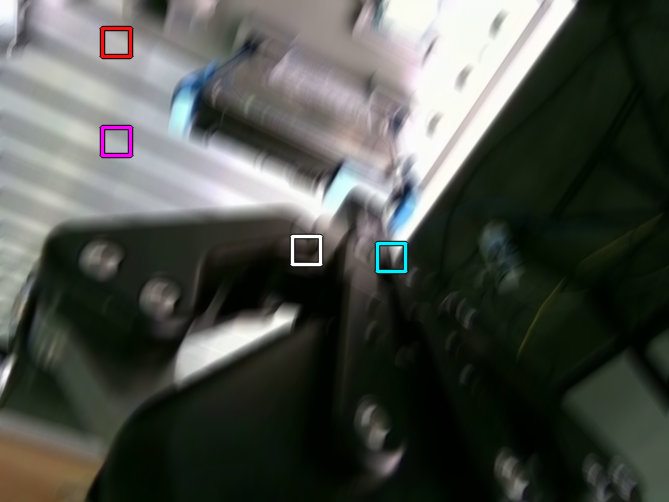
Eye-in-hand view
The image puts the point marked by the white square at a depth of 0.115 m.
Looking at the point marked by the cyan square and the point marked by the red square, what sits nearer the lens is the point marked by the cyan square.
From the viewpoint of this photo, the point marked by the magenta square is 0.348 m away.
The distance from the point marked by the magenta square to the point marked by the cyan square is 0.307 m.
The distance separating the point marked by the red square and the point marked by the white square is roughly 0.290 m.
